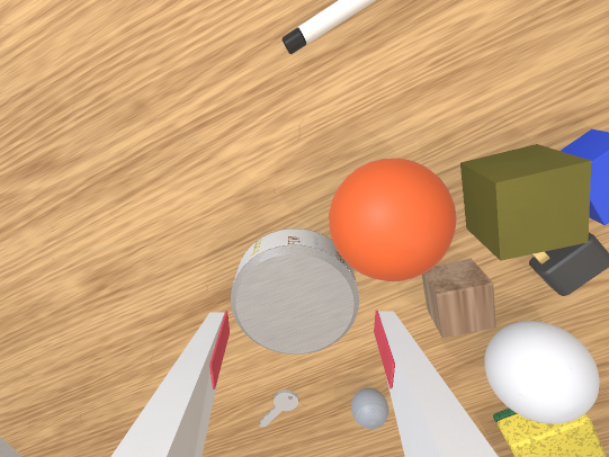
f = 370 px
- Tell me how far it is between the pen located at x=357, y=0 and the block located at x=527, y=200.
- Roughly 0.140 m.
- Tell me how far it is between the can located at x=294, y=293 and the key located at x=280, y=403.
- Roughly 0.135 m.
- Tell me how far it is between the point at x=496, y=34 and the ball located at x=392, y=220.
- Roughly 0.128 m.
